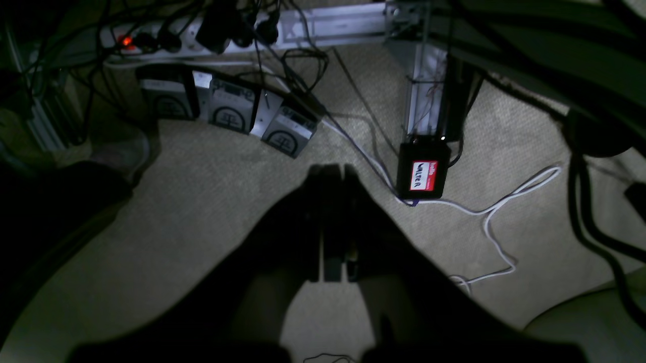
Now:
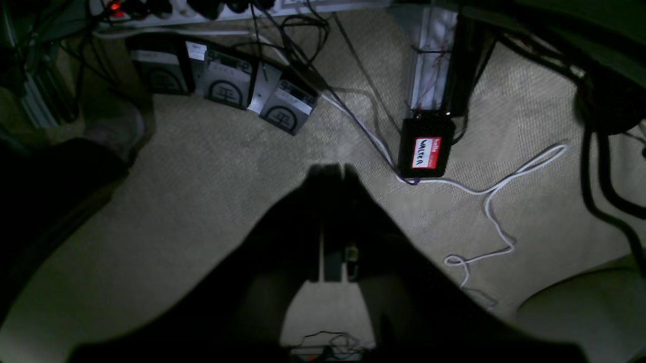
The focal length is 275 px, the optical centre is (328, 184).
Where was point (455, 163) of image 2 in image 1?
[452, 184]
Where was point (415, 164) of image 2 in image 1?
[413, 186]
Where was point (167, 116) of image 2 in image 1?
[172, 139]
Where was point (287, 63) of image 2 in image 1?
[289, 91]
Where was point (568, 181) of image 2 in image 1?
[565, 202]
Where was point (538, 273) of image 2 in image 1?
[540, 293]
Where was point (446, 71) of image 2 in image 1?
[439, 100]
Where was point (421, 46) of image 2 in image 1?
[415, 77]
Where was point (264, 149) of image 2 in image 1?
[265, 171]
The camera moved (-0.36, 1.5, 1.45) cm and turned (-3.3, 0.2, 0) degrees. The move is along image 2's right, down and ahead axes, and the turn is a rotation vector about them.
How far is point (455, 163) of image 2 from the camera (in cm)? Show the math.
Match in image 1: (452, 184)
Lens distortion: small
Without the rotation = (452, 184) rotated by (3.3, -0.2, 0) degrees = (451, 168)
Shift in y = 168 - 163 = 5 px, too small to triangulate
Depth by eye ≈ 73.2 cm
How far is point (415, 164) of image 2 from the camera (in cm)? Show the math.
Match in image 1: (413, 186)
Lens distortion: small
Without the rotation = (413, 186) rotated by (3.3, -0.2, 0) degrees = (412, 170)
Shift in y = 170 - 164 = 6 px, too small to triangulate
Depth by eye ≈ 60.8 cm
